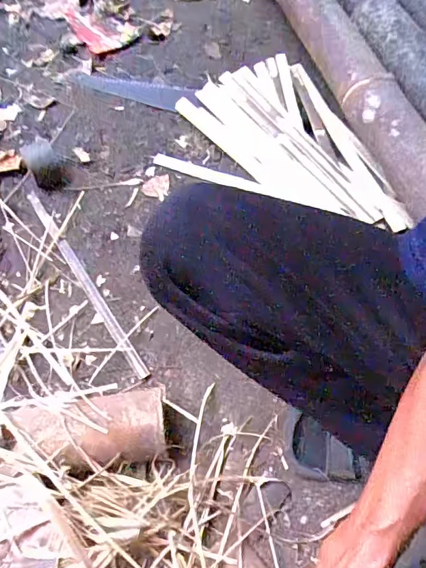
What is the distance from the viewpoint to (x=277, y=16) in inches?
38.96

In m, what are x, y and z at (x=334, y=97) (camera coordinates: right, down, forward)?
(0.201, -0.309, 0.766)

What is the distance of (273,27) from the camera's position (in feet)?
3.283

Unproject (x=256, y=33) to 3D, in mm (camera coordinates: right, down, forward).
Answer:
(96, -552, 1016)

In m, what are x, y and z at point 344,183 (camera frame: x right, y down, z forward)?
(0.210, -0.161, 0.745)

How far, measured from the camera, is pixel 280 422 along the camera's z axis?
609 mm

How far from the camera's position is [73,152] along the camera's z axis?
827 millimetres

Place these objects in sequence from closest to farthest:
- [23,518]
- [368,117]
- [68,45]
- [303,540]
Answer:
[23,518] → [303,540] → [368,117] → [68,45]

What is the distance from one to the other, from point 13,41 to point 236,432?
93.8cm

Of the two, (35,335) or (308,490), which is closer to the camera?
(308,490)

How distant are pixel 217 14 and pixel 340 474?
39.49 inches

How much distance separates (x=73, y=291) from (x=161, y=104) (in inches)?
16.88

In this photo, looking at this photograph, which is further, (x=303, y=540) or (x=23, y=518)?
(x=303, y=540)

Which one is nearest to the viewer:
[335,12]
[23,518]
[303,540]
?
[23,518]

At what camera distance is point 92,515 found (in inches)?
19.57

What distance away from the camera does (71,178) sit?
0.800 m

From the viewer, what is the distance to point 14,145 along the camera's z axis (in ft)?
2.706

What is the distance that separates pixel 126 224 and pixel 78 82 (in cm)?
37.6

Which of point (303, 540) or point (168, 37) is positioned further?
point (168, 37)

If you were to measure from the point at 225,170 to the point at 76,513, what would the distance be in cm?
56.9

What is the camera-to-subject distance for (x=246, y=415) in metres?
0.607

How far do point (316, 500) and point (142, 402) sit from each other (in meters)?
0.243

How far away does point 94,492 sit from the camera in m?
0.518
